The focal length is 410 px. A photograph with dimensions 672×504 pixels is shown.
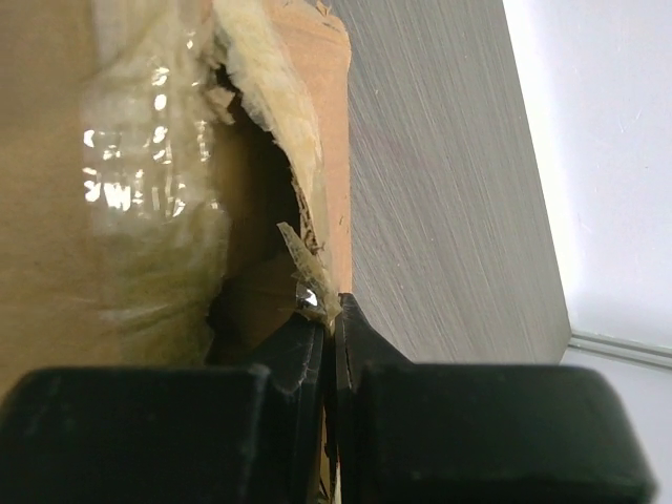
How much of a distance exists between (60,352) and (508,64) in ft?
1.81

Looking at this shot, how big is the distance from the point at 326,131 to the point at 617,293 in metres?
0.71

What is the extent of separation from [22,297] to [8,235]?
0.01 metres

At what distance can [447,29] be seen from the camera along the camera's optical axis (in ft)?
1.34

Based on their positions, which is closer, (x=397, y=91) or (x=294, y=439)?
(x=294, y=439)

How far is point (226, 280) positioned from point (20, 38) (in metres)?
0.07

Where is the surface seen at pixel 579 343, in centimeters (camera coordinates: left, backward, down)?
(-45.1, -76.1, 17.2)

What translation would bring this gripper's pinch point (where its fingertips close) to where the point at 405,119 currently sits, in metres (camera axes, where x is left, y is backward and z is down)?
(-0.065, -0.227, -0.139)

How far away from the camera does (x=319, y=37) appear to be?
0.13 meters

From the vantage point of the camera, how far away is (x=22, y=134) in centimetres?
9.1

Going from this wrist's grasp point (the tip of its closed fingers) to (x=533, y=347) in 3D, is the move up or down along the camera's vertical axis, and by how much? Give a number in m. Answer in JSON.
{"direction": "down", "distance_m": 0.129}

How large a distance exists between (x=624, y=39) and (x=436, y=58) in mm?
240

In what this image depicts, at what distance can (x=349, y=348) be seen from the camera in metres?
0.09

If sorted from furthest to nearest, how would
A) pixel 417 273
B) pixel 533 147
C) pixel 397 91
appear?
pixel 533 147, pixel 417 273, pixel 397 91

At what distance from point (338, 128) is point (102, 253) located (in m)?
0.09

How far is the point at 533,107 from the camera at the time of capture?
1.815 feet

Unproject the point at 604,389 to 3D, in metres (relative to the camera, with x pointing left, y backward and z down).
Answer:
(-0.022, -0.033, 0.011)

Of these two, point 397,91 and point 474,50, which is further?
point 474,50

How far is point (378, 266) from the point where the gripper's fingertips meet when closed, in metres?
0.22

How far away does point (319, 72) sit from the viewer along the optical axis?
5.32 inches

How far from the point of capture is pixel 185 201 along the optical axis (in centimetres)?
11.3

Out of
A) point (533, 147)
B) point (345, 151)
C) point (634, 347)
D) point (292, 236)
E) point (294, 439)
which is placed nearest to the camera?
point (294, 439)

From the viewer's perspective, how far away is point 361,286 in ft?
1.15

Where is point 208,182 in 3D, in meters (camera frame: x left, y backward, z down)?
(0.036, -0.115, -0.019)

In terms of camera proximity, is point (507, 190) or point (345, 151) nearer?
point (345, 151)

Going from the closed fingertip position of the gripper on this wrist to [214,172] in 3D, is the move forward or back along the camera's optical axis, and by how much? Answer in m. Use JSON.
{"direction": "back", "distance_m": 0.034}

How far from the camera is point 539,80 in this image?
0.54 metres
